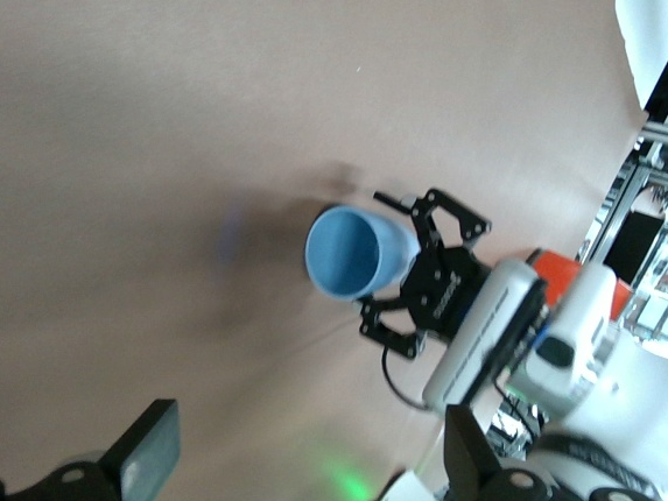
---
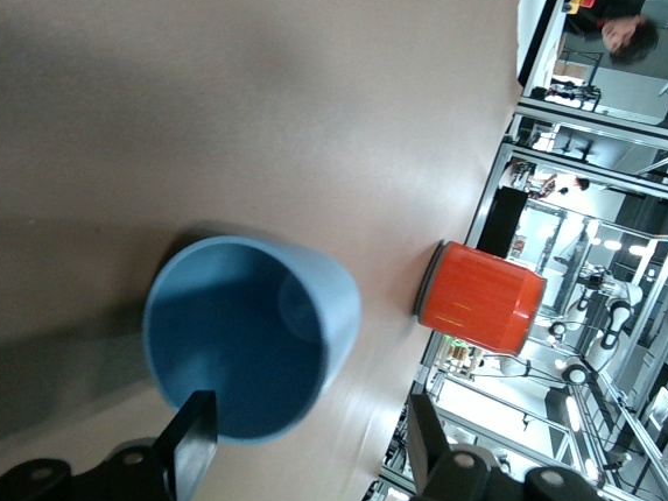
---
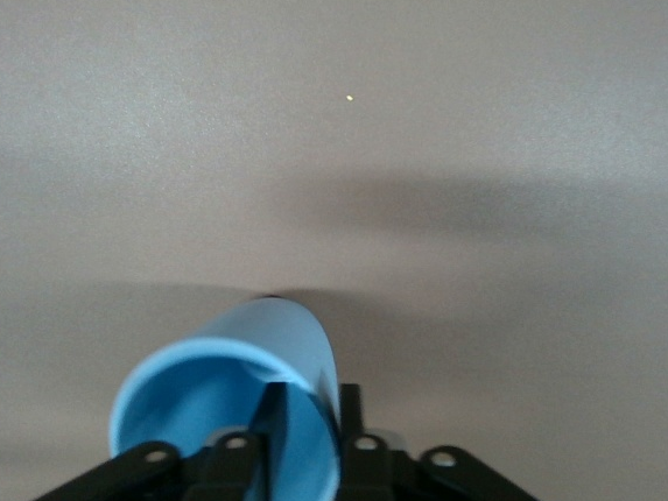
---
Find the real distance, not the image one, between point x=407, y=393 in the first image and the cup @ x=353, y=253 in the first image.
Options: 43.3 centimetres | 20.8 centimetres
43.3 centimetres
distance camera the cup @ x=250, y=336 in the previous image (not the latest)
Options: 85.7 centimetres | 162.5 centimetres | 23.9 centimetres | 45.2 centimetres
23.9 centimetres
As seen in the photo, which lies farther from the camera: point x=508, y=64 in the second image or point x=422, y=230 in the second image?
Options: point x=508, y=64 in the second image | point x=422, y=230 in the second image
point x=508, y=64 in the second image
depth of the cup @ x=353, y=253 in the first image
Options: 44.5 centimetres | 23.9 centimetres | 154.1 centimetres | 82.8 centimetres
44.5 centimetres
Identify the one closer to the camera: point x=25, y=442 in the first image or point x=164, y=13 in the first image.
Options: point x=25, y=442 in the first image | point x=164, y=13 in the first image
point x=164, y=13 in the first image
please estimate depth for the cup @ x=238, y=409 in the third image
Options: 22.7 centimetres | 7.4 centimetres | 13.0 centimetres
22.7 centimetres
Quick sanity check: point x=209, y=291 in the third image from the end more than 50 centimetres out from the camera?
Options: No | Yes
No
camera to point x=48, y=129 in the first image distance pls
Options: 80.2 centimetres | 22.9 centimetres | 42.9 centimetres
22.9 centimetres
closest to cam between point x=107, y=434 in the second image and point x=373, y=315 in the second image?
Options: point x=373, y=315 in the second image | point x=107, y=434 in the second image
point x=107, y=434 in the second image
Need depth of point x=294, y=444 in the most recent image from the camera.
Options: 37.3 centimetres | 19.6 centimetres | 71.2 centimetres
19.6 centimetres
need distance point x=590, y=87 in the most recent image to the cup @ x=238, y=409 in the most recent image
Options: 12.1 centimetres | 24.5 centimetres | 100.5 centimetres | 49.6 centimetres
24.5 centimetres
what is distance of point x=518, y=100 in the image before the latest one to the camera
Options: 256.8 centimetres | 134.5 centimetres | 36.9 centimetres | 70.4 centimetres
134.5 centimetres
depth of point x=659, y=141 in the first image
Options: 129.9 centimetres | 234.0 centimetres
129.9 centimetres
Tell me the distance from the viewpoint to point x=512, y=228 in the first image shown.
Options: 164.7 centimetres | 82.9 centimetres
82.9 centimetres
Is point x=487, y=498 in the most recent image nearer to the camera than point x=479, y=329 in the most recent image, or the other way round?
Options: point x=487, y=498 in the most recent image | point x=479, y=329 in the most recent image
point x=487, y=498 in the most recent image
